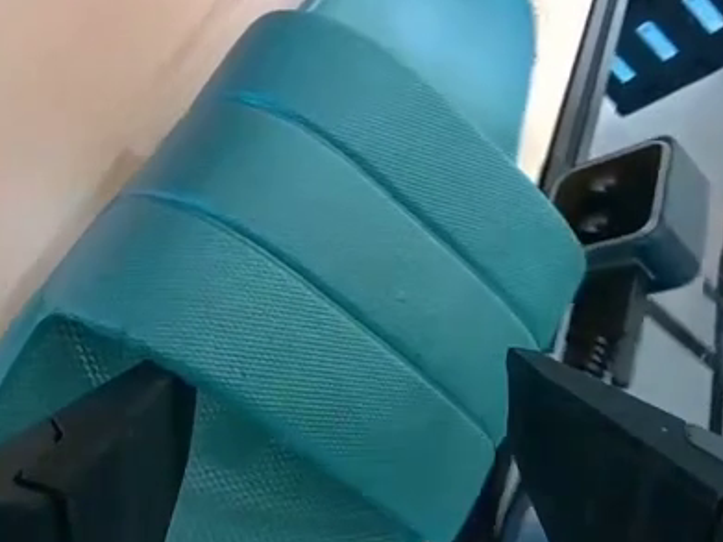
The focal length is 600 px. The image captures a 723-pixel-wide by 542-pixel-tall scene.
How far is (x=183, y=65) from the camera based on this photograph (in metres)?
0.17

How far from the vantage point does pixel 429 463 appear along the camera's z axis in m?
0.12

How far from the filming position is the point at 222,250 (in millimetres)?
102

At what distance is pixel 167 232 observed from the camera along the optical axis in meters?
0.10

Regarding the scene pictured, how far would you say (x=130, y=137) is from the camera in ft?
0.52

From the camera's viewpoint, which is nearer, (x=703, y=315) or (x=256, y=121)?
(x=256, y=121)

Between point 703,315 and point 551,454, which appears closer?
point 551,454

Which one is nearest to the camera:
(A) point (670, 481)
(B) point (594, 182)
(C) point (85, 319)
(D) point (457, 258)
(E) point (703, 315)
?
(A) point (670, 481)

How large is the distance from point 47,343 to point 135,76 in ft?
0.30

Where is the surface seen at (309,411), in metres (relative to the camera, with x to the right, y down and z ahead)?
(-0.009, 0.025, 0.106)

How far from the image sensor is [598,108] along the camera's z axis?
28.9cm

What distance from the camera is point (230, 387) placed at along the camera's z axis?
0.10 m

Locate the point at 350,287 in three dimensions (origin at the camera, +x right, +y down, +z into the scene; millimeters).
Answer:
(-2, 3, 114)

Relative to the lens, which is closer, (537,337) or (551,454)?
(551,454)

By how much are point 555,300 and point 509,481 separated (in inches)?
3.23

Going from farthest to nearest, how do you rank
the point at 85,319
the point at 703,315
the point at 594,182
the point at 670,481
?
the point at 703,315 → the point at 594,182 → the point at 85,319 → the point at 670,481

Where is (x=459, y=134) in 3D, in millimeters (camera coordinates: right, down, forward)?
(22, -31, 137)

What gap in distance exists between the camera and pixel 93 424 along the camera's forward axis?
68 mm

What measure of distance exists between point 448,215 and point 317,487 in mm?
63

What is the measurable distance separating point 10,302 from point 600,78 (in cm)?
27.4

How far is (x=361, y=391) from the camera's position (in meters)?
0.11
